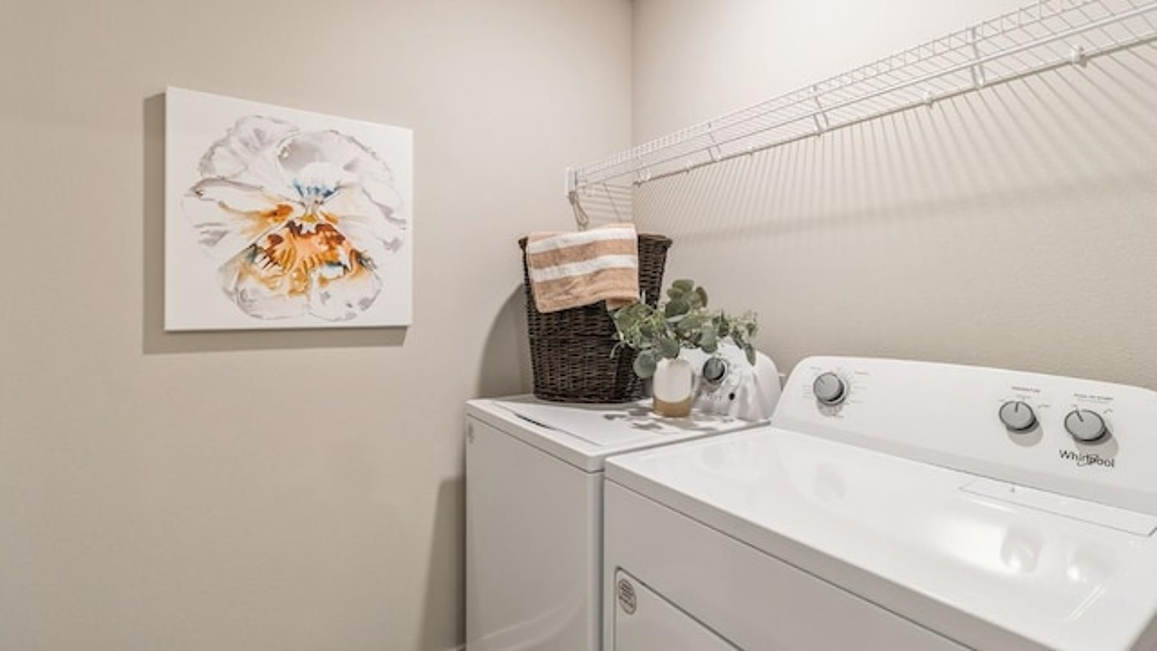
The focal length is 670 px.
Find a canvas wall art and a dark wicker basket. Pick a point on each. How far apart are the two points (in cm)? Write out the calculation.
Canvas wall art: pixel (284, 217), depth ≈ 161.2 cm
Dark wicker basket: pixel (590, 340), depth ≈ 171.8 cm
Gap in the image plane ≈ 80.0 cm
Depth gap = 171.8 − 161.2 = 10.6 cm
Distance = √(gap in the image plane² + depth gap²) = √(80.0² + 10.6²) = 80.7 cm
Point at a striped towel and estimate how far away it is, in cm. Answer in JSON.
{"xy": [583, 268], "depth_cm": 165.5}
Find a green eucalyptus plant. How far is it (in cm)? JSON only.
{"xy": [680, 328], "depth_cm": 153.6}
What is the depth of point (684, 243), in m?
2.04
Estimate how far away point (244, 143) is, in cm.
156.4
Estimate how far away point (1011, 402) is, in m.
1.18
